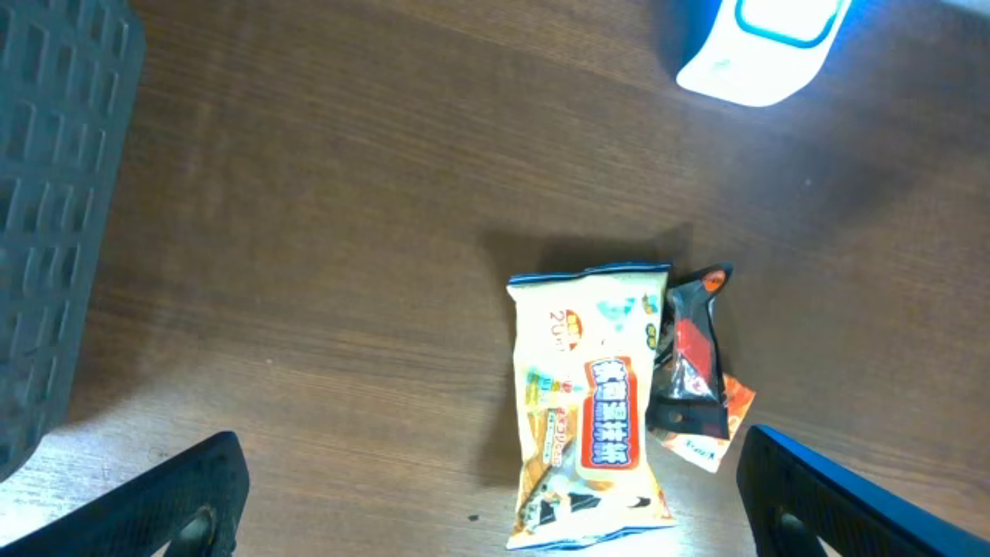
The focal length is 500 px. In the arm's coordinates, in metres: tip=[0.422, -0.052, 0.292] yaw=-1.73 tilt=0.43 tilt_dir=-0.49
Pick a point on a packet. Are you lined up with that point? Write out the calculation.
Packet: pixel (590, 502)
Where the gripper would land: (438, 304)
Gap right in the image ≈ 0.108 m
Gap up in the image ≈ -0.140 m
Image right, in the arm's axes = (cos(yaw), sin(yaw)) = (cos(-1.73), sin(-1.73)) = (-0.159, -0.987)
Image up, in the arm's axes = (-sin(yaw), cos(yaw)) = (0.987, -0.159)
Move = gap right × image right + gap up × image up = 0.108 × (-0.159, -0.987) + (-0.140) × (0.987, -0.159) = (-0.155, -0.084) m
Goal = tip + move = (0.422, -0.052) + (-0.155, -0.084) = (0.267, -0.136) m
Length of the move = √((-0.155)² + (-0.084)²) = 0.176 m
Lined up (within 0.02 m)? 0.176 ≥ 0.02, so no
